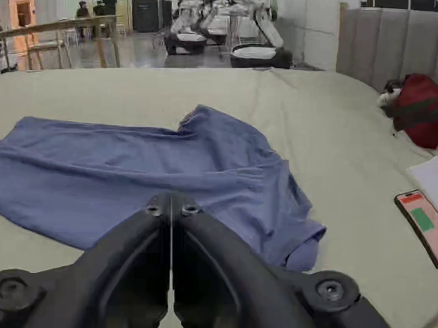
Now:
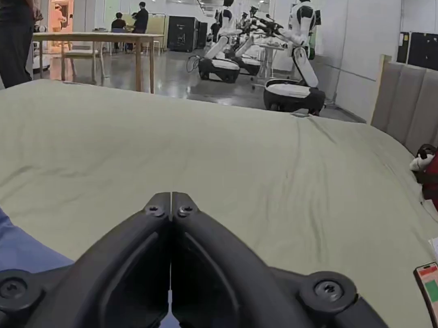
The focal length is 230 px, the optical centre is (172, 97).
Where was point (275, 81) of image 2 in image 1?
[240, 46]
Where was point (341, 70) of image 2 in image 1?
[306, 29]
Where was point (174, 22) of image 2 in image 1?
[138, 3]
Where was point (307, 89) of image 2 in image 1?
[273, 50]
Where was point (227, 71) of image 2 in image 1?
[193, 43]
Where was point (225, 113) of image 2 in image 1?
[188, 77]
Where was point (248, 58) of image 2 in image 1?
[214, 29]
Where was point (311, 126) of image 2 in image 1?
[273, 77]
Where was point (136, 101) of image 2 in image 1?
[100, 78]
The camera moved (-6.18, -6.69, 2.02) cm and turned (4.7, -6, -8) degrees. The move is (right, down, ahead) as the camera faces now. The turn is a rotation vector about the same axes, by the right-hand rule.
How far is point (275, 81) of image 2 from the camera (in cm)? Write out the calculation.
In image 1: (240, 46)
Lens distortion: too large to triangulate
Depth by eye ≈ 255.0 cm
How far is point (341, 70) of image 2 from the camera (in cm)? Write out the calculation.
In image 1: (306, 29)
Lens distortion: too large to triangulate
Depth by eye ≈ 265.9 cm
